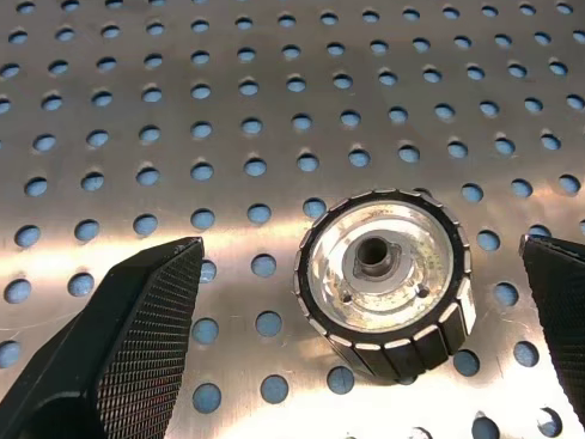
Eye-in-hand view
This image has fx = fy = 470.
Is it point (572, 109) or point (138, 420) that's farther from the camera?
Point (572, 109).
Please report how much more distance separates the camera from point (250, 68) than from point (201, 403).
0.05 metres.
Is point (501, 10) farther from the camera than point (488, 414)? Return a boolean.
True
